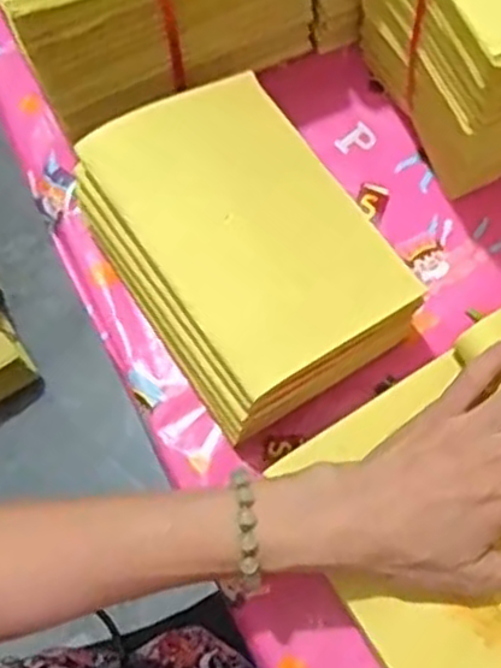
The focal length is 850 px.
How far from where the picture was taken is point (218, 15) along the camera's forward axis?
1.549 ft

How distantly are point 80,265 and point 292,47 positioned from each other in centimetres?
18.7

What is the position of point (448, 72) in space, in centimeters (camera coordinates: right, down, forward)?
(10.0, -13.1, 42.7)

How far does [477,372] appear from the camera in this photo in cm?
41.8

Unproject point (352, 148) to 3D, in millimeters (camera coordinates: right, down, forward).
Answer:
(64, -115, 528)

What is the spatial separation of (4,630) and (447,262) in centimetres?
31.1

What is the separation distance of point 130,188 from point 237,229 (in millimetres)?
57

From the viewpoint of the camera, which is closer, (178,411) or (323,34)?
(178,411)

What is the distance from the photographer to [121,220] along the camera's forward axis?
433mm

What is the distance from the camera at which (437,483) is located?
15.63 inches

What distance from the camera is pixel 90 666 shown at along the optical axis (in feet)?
1.969

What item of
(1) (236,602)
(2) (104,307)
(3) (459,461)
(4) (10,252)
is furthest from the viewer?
(4) (10,252)

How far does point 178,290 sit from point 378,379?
13.0 centimetres

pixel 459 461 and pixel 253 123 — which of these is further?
pixel 253 123

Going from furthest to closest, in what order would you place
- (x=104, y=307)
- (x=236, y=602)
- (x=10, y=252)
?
(x=10, y=252), (x=104, y=307), (x=236, y=602)

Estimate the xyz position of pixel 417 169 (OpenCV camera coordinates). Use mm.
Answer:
(104, -102, 524)

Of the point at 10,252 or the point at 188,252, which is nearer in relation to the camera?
the point at 188,252

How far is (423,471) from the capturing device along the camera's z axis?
0.399 m

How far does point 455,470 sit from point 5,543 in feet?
0.678

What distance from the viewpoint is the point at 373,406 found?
44.6 centimetres

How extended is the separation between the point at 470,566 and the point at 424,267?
0.186 meters

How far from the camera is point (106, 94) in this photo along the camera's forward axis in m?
0.487

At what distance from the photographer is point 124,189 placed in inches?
17.08
